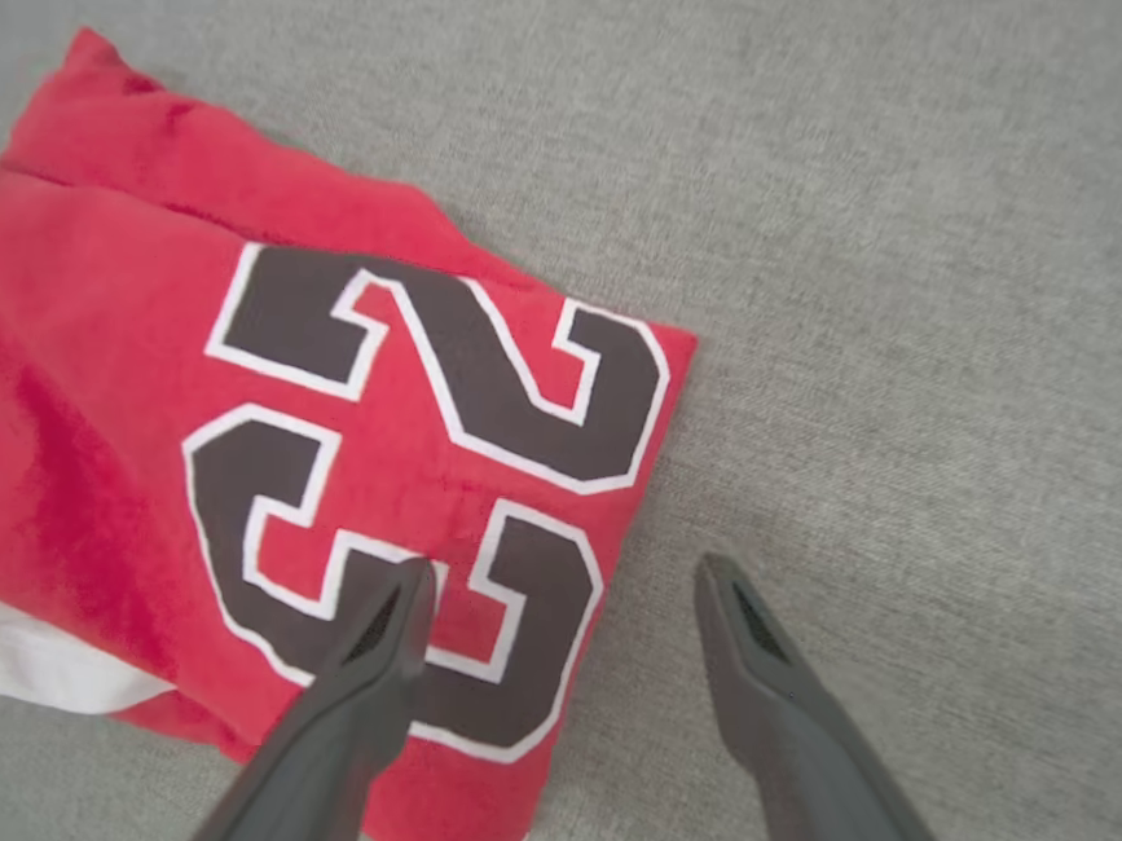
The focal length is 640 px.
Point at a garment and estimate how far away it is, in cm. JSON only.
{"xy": [163, 379], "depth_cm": 11.6}
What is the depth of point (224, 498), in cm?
11.3
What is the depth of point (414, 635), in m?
0.092
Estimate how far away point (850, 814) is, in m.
0.062
